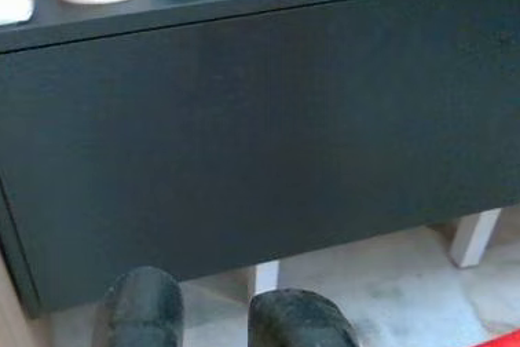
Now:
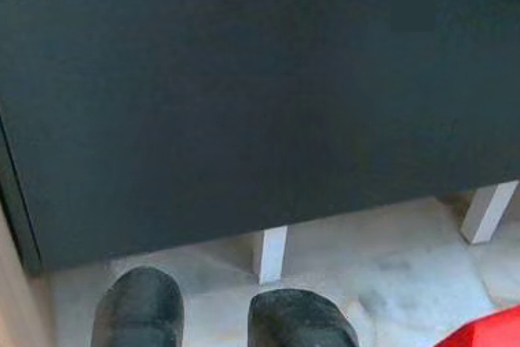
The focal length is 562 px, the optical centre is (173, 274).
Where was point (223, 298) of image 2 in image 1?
[220, 328]
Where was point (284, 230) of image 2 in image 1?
[275, 264]
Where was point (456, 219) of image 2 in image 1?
[444, 245]
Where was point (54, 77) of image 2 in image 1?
[48, 132]
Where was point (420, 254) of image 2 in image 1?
[411, 279]
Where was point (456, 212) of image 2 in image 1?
[444, 238]
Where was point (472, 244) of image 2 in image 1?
[461, 268]
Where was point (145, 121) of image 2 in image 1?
[135, 169]
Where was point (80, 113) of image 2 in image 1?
[73, 164]
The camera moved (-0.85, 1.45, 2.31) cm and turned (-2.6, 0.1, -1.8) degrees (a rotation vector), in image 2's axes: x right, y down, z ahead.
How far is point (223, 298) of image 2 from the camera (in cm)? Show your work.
In image 1: (220, 328)
Lens distortion: small
With the camera's turn undone = (220, 328) rotated by (2.6, -0.1, 1.8) degrees = (218, 304)
Parallax in y = 304 − 298 = 6 px, too small to triangulate
Estimated depth ≈ 91.4 cm
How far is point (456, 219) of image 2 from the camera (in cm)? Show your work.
In image 1: (444, 245)
Lens distortion: small
With the camera's turn undone = (444, 245) rotated by (2.6, -0.1, 1.8) degrees = (445, 228)
Parallax in x = 445 − 456 = -11 px
Pixels from centre = 445 − 173 = 272 px
Depth = (focal length × move right − pixels from centre × move ahead) / parallax = (562 × (-0.85) − 272 × 2.31) / (-11) = (-477.7 − 628.32) / (-11) = -1106.02 / (-11) = 100.5 cm
